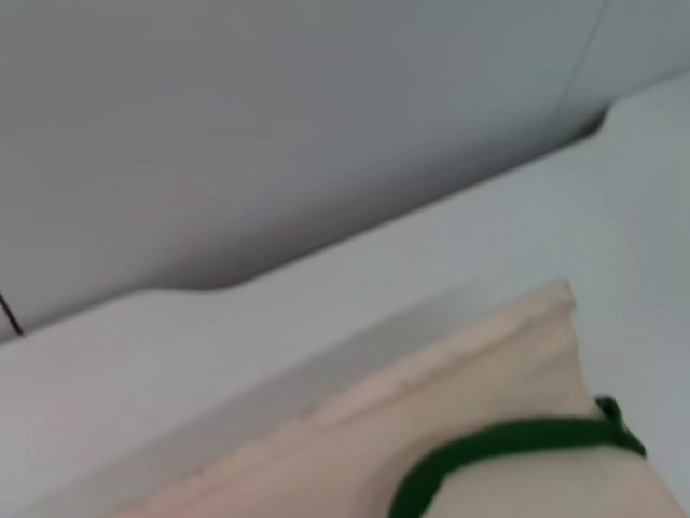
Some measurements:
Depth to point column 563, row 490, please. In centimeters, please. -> 29.2 cm
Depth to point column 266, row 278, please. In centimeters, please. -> 39.9 cm
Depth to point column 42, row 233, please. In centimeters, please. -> 32.4 cm
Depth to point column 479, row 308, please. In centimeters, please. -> 39.9 cm
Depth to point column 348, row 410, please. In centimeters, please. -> 28.3 cm
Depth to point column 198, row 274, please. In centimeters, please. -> 41.3 cm
